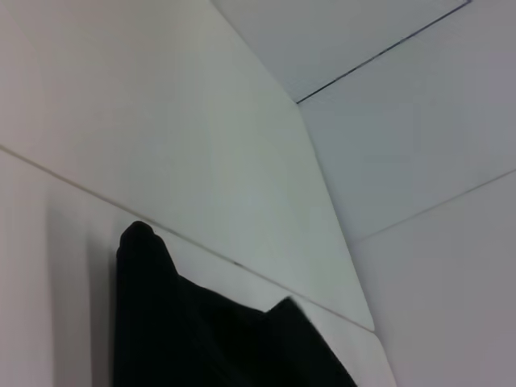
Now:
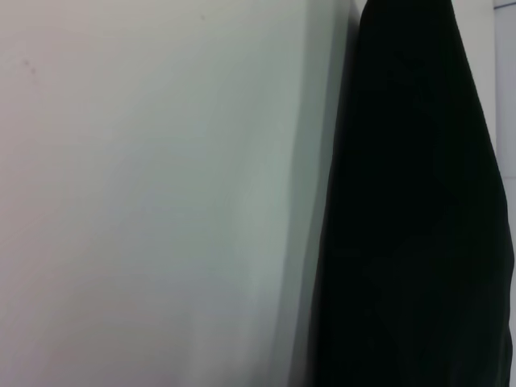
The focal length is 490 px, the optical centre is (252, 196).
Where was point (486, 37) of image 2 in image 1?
[295, 143]
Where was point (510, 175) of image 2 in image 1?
[358, 244]
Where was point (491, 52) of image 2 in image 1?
[306, 149]
